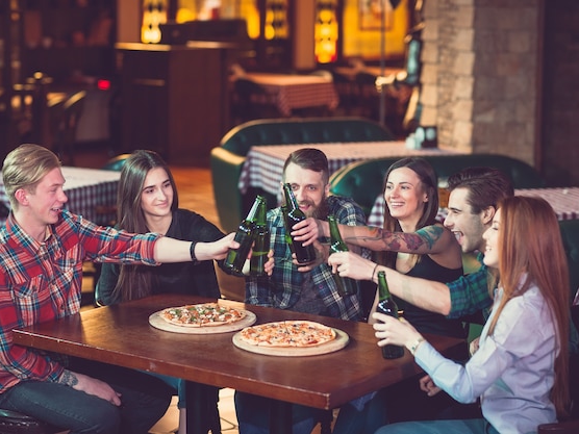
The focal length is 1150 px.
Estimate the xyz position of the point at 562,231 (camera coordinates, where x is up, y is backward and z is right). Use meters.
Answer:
(-0.06, -4.46, 1.06)

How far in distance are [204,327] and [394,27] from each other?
14.5m

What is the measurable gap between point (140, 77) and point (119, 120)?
74 centimetres

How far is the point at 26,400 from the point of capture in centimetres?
338

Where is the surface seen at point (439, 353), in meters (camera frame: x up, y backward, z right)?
(-0.37, -3.09, 0.41)

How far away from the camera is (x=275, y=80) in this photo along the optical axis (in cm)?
1385

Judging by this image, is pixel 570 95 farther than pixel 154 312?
Yes

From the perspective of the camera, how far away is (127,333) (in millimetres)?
3317

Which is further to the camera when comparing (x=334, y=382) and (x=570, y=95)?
(x=570, y=95)

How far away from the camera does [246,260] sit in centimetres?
372

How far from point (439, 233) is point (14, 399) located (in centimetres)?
142

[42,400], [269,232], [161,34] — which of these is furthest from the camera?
[161,34]

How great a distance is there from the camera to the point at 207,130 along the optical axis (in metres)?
12.9

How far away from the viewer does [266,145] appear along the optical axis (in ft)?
26.0

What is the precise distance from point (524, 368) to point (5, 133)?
785cm

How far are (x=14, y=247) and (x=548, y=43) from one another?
6332 millimetres

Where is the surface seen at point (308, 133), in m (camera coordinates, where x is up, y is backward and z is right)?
(0.59, -8.12, 0.14)

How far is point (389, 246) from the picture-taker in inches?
144

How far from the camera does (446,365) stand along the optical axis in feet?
9.45

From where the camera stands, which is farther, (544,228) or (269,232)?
(269,232)

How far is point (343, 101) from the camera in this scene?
1519 cm

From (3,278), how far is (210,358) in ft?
2.37

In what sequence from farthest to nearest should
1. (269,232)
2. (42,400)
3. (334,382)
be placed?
1. (269,232)
2. (42,400)
3. (334,382)
